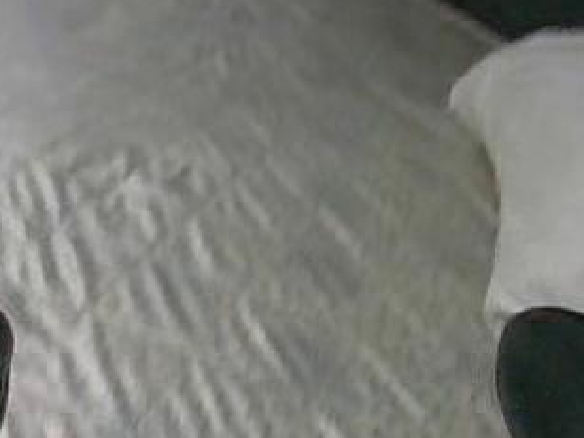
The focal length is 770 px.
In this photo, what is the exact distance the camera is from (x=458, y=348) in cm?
66.2

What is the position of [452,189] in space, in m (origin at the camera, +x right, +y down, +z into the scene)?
(0.182, -0.032, 0.914)

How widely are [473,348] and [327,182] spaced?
0.927ft

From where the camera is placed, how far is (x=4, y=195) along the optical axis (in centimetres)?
73.8

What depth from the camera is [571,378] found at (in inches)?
3.49

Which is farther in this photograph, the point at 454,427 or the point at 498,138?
the point at 498,138

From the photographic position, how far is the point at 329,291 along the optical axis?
0.697 metres

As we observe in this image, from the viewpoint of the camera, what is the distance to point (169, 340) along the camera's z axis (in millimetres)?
603

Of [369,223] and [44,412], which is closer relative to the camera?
[44,412]

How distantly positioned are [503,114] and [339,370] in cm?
43.9

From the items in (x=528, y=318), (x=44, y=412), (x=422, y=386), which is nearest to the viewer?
(x=528, y=318)

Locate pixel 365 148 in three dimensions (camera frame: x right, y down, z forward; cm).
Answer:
(8.7, -8.5, 96.7)

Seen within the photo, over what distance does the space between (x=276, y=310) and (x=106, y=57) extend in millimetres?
571

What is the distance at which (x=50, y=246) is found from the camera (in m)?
0.680

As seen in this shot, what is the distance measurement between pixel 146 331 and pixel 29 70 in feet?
1.737

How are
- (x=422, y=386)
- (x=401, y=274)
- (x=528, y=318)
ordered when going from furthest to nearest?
(x=401, y=274) > (x=422, y=386) > (x=528, y=318)

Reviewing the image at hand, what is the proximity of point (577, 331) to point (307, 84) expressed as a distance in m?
1.035

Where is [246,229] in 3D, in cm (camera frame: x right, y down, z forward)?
(-4.7, 1.1, 76.1)

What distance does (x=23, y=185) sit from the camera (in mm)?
757

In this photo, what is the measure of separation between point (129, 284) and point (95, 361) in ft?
0.336

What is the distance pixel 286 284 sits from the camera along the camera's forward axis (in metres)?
0.696

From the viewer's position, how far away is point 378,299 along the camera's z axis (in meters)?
0.702

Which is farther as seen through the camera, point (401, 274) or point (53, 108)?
point (53, 108)
